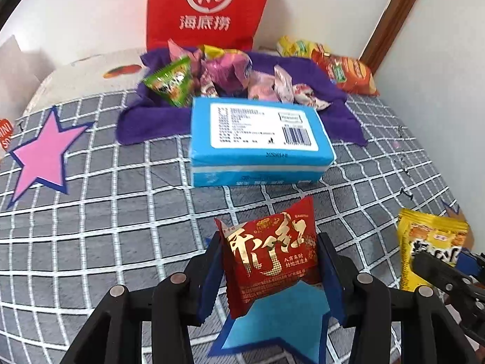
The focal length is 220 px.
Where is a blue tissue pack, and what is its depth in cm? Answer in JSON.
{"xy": [244, 142], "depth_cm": 20.3}
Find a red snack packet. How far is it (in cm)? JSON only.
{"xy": [267, 254], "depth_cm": 9.8}
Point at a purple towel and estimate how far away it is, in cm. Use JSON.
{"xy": [151, 118], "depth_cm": 22.4}
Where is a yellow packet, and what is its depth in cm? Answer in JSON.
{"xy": [421, 232], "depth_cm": 12.8}
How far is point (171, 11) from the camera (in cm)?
26.0
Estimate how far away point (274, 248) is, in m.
0.099
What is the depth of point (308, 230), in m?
0.106
